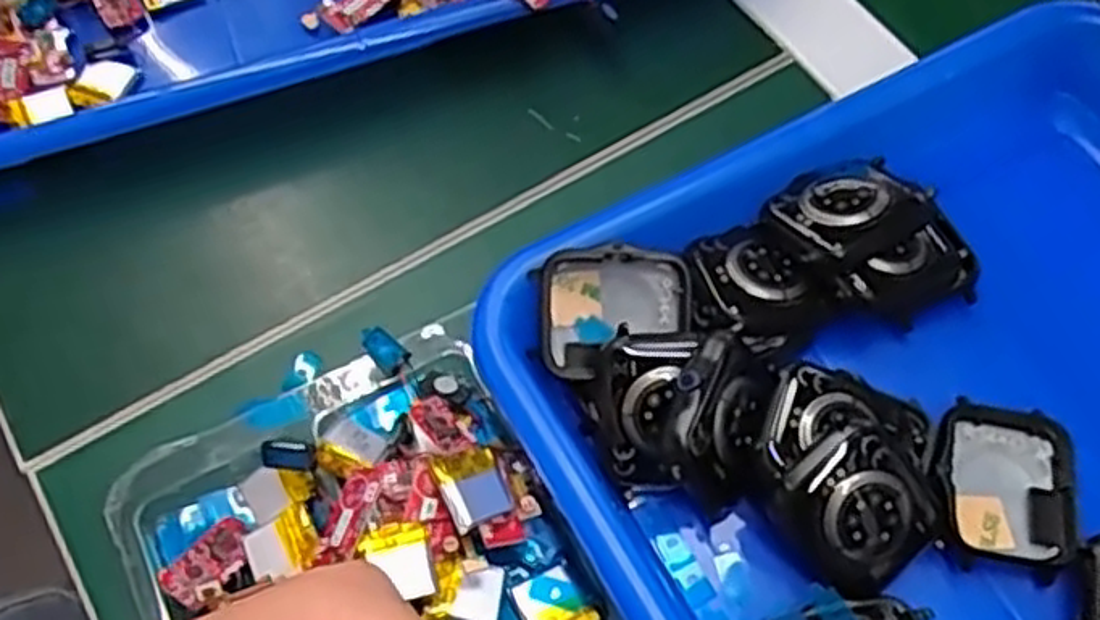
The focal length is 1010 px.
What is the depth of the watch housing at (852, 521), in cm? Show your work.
Opposite edges: (804, 454), (908, 563)
Real size ~ 3.8 cm
Apparent size = sqrt((908 - 804)**2 + (563 - 454)**2) = 151 px
Depth = focal length * real size / apparent size = 1010 * 3.8 / 151 = 25.4 cm
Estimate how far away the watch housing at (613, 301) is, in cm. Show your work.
Opposite edges: (540, 311), (690, 311)
Real size ~ 4.1 cm
Apparent size = 690 - 540 = 150 px
Depth = focal length * real size / apparent size = 1010 * 4.1 / 150 = 27.6 cm
